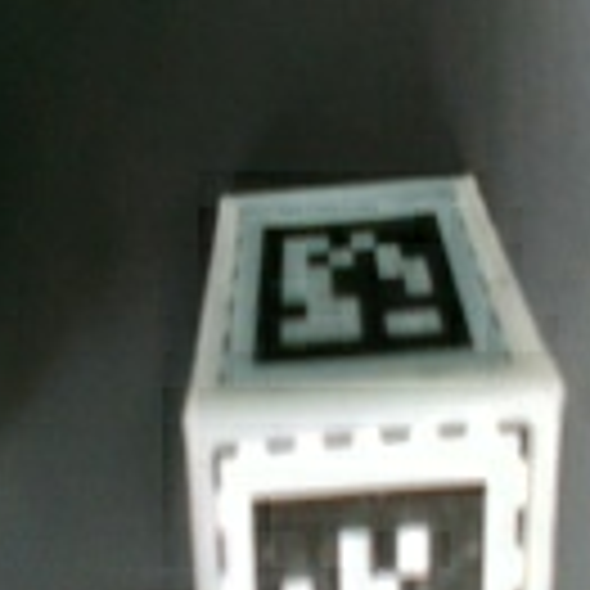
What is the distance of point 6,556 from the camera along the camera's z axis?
0.097 m

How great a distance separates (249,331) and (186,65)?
0.027 m

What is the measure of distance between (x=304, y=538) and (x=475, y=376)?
0.65 inches

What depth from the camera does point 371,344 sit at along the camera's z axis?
0.064 metres

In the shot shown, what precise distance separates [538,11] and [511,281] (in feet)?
0.073

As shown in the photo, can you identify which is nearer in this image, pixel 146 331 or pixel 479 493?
pixel 479 493

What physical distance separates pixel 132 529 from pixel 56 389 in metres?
0.015

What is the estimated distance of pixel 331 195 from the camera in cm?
8.4

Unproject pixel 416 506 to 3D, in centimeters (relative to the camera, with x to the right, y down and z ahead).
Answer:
(1.0, 1.0, 6.1)

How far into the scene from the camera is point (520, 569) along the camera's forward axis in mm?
62

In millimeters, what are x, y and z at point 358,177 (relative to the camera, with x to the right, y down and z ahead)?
(8, -8, 86)

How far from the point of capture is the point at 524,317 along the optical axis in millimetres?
65

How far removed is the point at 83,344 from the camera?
9.0cm

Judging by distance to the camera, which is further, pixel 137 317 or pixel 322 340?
pixel 137 317

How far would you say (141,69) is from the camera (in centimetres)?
8.2

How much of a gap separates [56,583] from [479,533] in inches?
2.42

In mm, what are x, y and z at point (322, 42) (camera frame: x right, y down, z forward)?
(3, -16, 82)

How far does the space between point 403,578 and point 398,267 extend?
1.9cm

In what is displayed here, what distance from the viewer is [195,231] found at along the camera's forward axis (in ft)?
0.285

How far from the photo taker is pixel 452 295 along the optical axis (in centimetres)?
6.9
